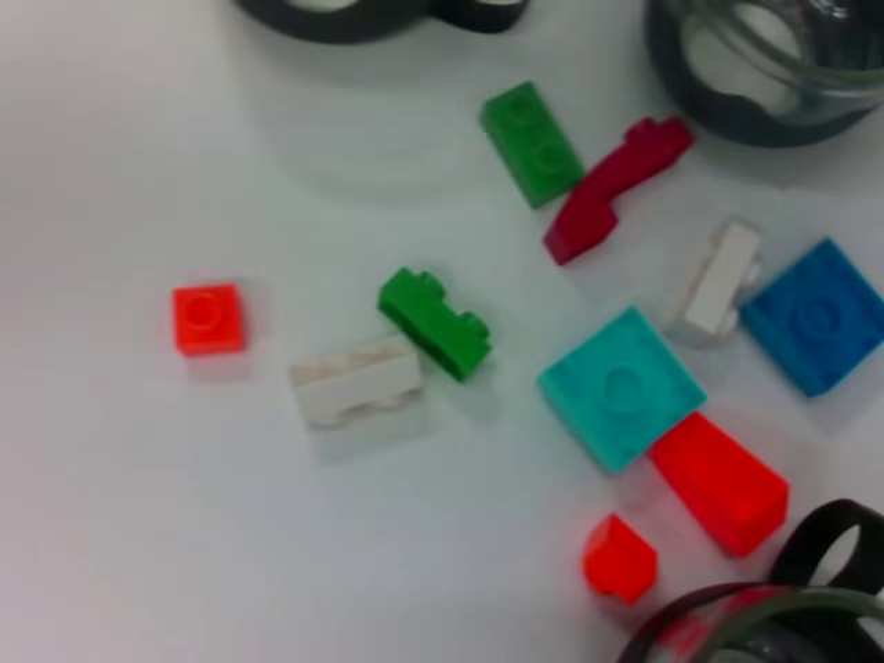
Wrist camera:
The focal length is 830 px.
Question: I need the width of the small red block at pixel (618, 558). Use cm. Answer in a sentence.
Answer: The span of the small red block at pixel (618, 558) from edge to edge is 1.9 cm.

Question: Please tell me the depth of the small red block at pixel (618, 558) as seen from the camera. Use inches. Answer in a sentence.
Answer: The camera is separated from the small red block at pixel (618, 558) by 8.1 in.

